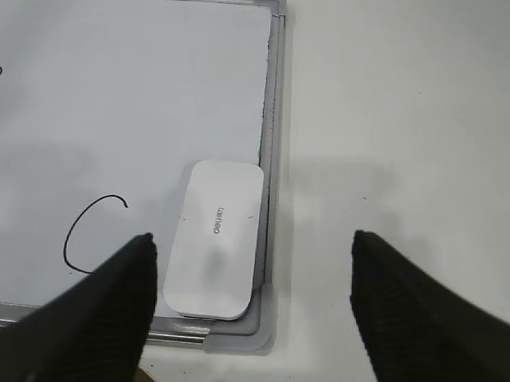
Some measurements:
> Please work out how wide the white eraser at (209, 274) is.
The estimated width of the white eraser at (209, 274) is 60 mm.
> Depth to the white eraser at (209, 274), please.
The white eraser at (209, 274) appears at a camera distance of 275 mm.
